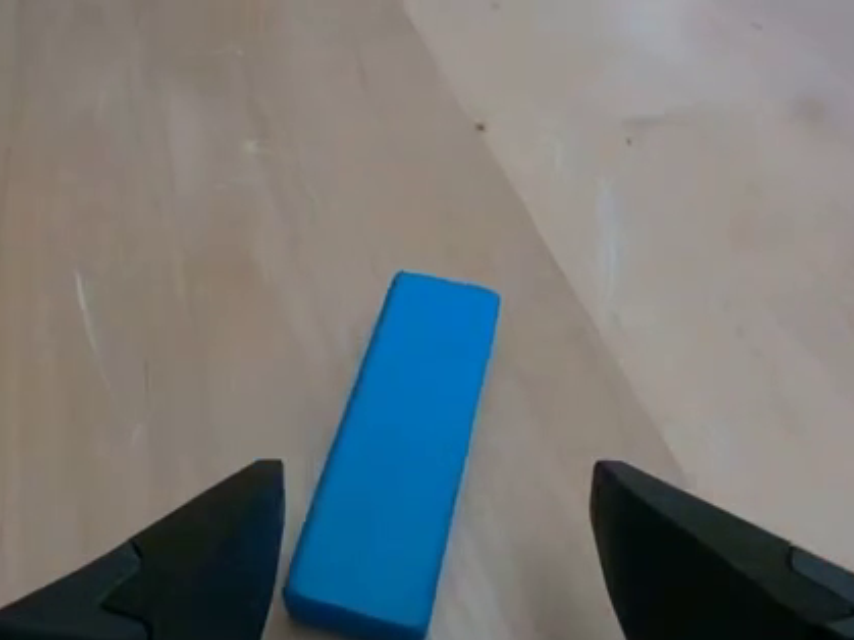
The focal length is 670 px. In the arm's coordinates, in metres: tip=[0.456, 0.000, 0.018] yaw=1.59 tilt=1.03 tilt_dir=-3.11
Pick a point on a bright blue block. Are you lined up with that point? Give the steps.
Bright blue block: at (396, 453)
Going straight down, the gripper lands at: (435, 512)
Offset right in the image ~ -0.007 m
Offset up in the image ~ 0.012 m
Image right, in the arm's axes = (cos(yaw), sin(yaw)) = (cos(1.59), sin(1.59)) = (-0.019, 1.000)
Image up, in the arm's axes = (-sin(yaw), cos(yaw)) = (-1.000, -0.019)
Move = offset right * image right + offset up * image up = -0.007 * (-0.019, 1.000) + 0.012 * (-1.000, -0.019) = (-0.012, -0.007) m
Goal = tip + move = (0.456, 0.000) + (-0.012, -0.007) = (0.444, -0.007) m
Length of the move = sqrt((-0.012)**2 + (-0.007)**2) = 0.014 m
Lined up (within 0.02 m)? 0.014 < 0.02, so yes
